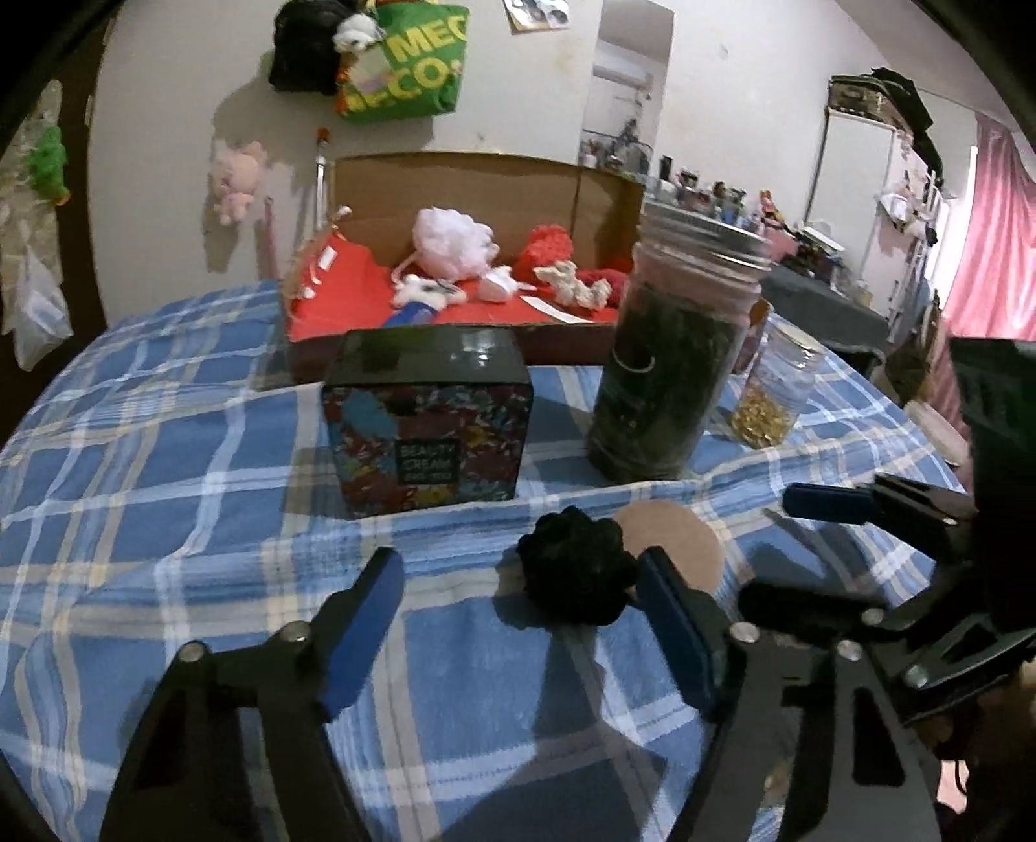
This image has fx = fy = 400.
To fit around the beauty-cream box, the fingers should spread 6.8 centimetres.
distance from the black fuzzy pom-pom located at [577, 571] to the beauty-cream box located at [427, 427] is roughly 6.7 centimetres
